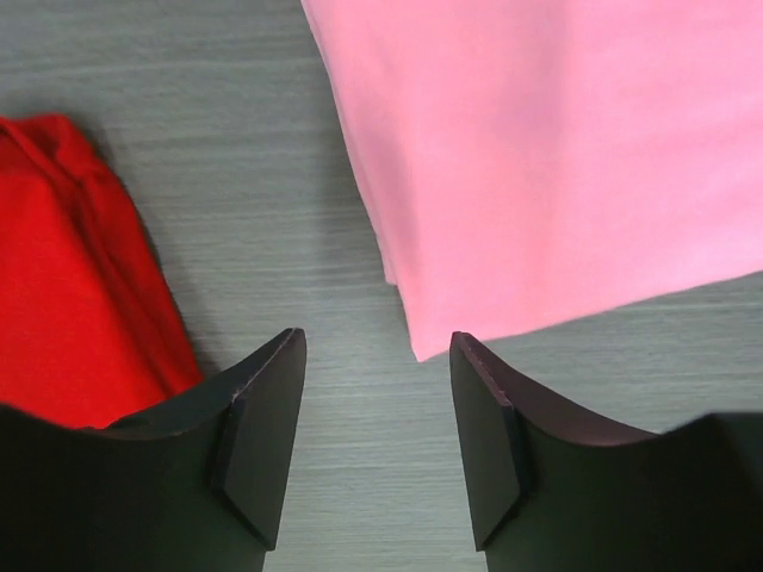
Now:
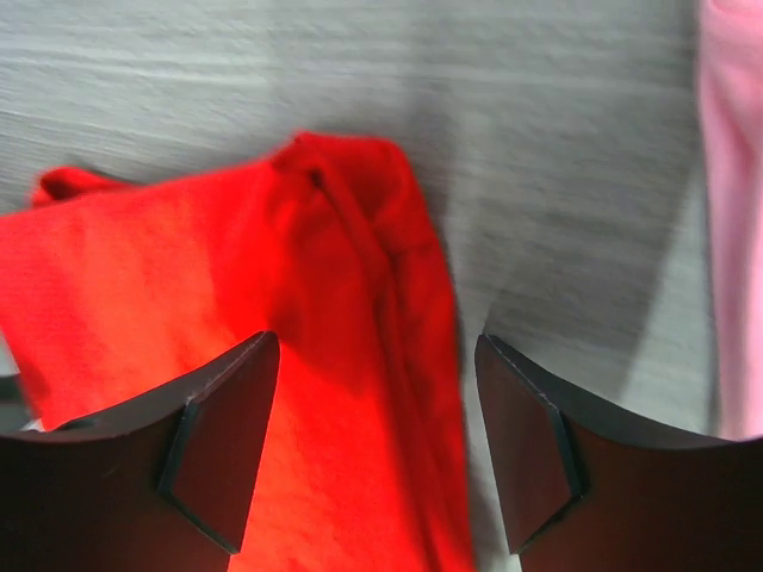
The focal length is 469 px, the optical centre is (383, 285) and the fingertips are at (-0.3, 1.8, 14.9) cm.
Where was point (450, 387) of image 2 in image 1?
[149, 269]
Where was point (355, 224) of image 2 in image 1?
[42, 163]
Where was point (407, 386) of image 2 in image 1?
[116, 270]
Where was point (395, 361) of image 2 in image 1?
[102, 254]
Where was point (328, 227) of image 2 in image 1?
[18, 166]
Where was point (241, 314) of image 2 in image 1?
out of view
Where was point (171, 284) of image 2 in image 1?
out of view
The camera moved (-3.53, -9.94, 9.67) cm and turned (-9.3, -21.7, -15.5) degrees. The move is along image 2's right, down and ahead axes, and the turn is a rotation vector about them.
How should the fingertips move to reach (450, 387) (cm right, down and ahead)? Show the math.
Match in image 1: (149, 269)
Lens distortion: small
Corrected for the turn = (149, 269) rotated by (9.3, 21.7, 15.5) degrees = (360, 162)
Shift in y = 162 - 387 = -225 px
Pixels from centre = 162 - 285 = -123 px
Depth = (focal length * move down - pixels from centre * move ahead) / shift = (469 * (-9.94) - (-123) * 9.67) / (-225) = (-4661.86 - (-1189.41)) / (-225) = -3472.45 / (-225) = 15.4 cm
Right of the camera = (x - centre x) * depth / focal length = (450 - 383) * 15.4 / 469 = 2.2 cm
Down from the camera = (y - centre y) * depth / focal length = (387 - 285) * 15.4 / 469 = 3.3 cm
From the fingertips = (right, down, depth) - fingertips = (2.2, 3.3, 15.4) - (-0.3, 1.8, 14.9) = (2.5, 1.5, 0.5) cm
Between the fingers? maybe
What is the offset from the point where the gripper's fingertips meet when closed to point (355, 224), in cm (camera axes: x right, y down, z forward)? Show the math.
Match in image 1: (42, 163)
Lens distortion: small
Corrected for the turn = (42, 163) rotated by (9.3, 21.7, 15.5) degrees = (296, 47)
Shift in y = 47 - 224 = -177 px
Pixels from centre = 47 - 285 = -238 px
Depth = (focal length * move down - pixels from centre * move ahead) / shift = (469 * (-9.94) - (-238) * 9.67) / (-177) = (-4661.86 - (-2301.46)) / (-177) = -2360.4 / (-177) = 13.3 cm
Right of the camera = (x - centre x) * depth / focal length = (355 - 383) * 13.3 / 469 = -0.8 cm
Down from the camera = (y - centre y) * depth / focal length = (224 - 285) * 13.3 / 469 = -1.7 cm
From the fingertips = (right, down, depth) - fingertips = (-0.8, -1.7, 13.3) - (-0.3, 1.8, 14.9) = (-0.5, -3.5, -1.6) cm
Between the fingers? no
